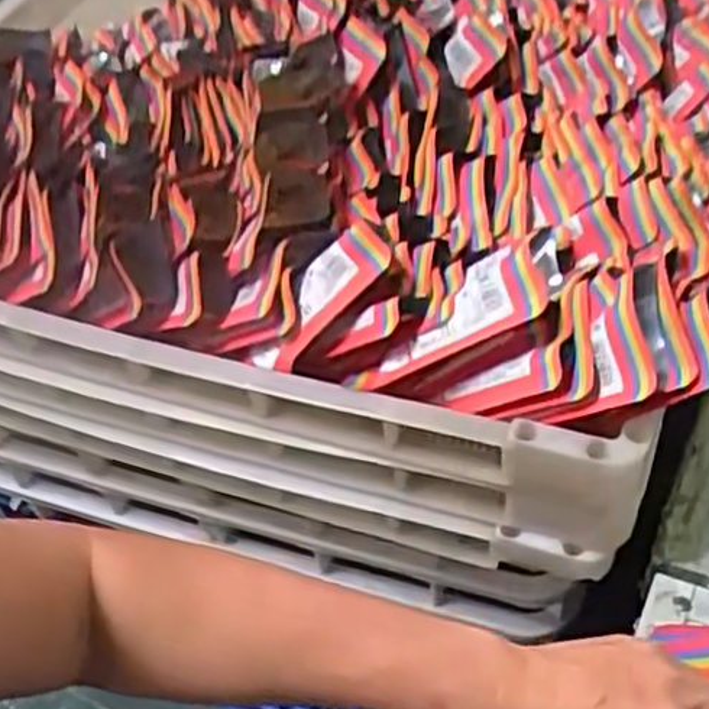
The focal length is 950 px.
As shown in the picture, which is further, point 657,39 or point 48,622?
point 657,39

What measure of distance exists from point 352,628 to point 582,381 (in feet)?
0.64

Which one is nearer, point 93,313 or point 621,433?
point 621,433

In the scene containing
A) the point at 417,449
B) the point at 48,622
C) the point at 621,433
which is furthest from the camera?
the point at 417,449

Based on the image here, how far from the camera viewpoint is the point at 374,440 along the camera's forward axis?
590mm

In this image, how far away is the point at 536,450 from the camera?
1.759ft

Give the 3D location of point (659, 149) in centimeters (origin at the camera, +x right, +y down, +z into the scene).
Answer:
(19.3, -12.8, 61.7)

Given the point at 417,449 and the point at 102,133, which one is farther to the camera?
the point at 102,133

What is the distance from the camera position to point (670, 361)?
0.52 meters

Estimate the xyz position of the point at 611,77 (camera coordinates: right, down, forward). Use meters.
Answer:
(0.178, -0.189, 0.681)

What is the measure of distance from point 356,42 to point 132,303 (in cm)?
24.3

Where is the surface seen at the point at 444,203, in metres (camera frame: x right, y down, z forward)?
(0.061, -0.099, 0.654)

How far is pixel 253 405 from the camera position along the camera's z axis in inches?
23.75

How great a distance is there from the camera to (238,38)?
29.10 inches

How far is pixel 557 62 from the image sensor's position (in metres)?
0.70

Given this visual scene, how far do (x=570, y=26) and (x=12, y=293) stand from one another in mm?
432

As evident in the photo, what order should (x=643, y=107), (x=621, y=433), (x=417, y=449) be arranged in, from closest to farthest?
(x=621, y=433), (x=417, y=449), (x=643, y=107)

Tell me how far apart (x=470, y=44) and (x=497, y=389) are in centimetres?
28.1

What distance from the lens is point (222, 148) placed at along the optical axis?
2.174 ft

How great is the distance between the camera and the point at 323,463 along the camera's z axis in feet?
2.04

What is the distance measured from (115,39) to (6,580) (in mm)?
503

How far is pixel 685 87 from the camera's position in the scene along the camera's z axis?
66.1 cm

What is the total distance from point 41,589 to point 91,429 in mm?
283
